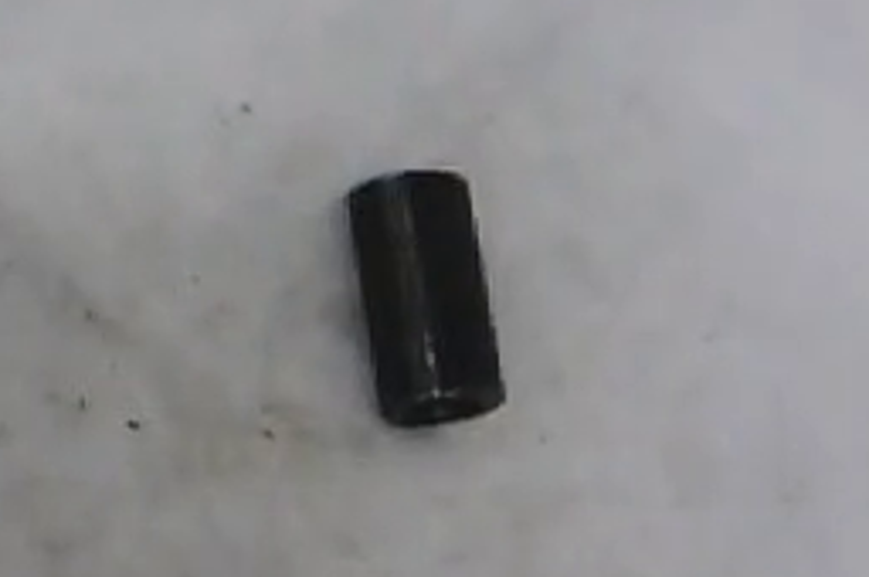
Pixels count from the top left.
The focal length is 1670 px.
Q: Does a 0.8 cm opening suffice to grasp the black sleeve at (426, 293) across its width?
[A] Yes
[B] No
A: B
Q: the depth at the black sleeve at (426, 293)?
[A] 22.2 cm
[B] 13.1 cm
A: A
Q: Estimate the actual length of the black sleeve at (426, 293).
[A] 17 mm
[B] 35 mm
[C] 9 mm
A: B
